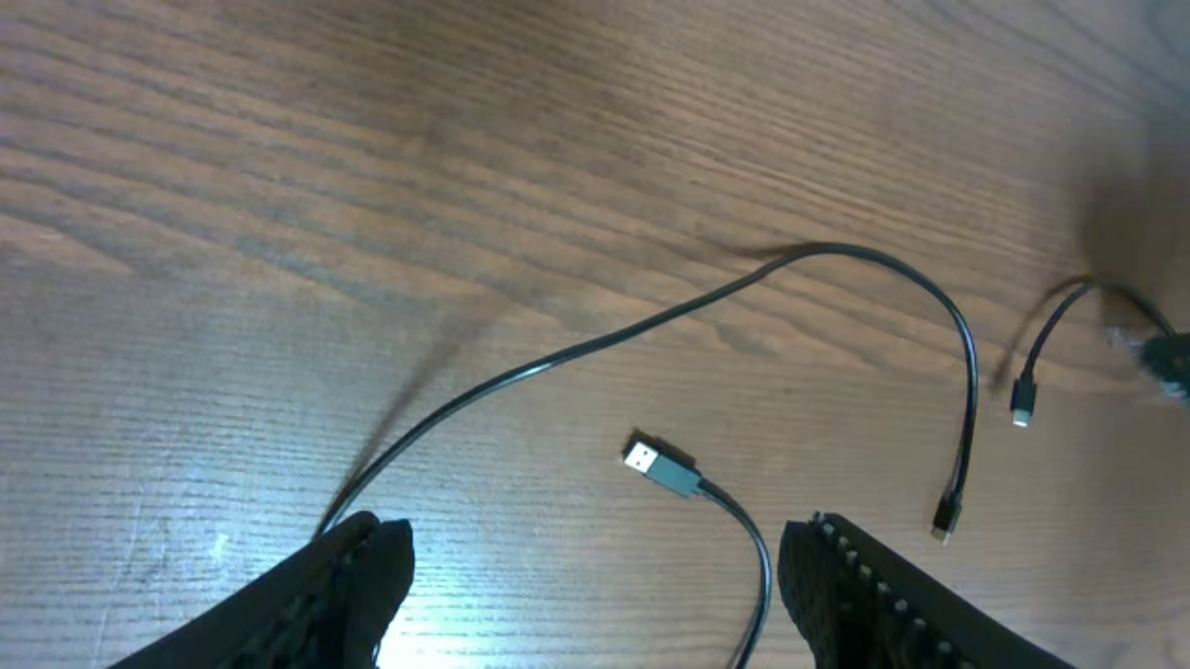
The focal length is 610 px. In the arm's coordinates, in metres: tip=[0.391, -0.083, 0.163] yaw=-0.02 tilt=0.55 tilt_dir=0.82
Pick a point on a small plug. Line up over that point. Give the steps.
Small plug: at (1023, 402)
Where the gripper would land: (441, 392)
Error right in the image ~ 0.357 m
Error up in the image ~ -0.022 m
Image right, in the arm's axes = (cos(yaw), sin(yaw)) = (cos(-0.02), sin(-0.02)) = (1.000, -0.020)
Image up, in the arm's axes = (-sin(yaw), cos(yaw)) = (0.020, 1.000)
Move = error right * image right + error up * image up = 0.357 * (1.000, -0.020) + (-0.022) * (0.020, 1.000) = (0.357, -0.029) m
New position = tip + move = (0.391, -0.083) + (0.357, -0.029) = (0.748, -0.112) m
Distance to move = sqrt(0.357**2 + (-0.029)**2) = 0.358 m
Lined up before moving (within 0.02 m)? 0.358 >= 0.02, so no
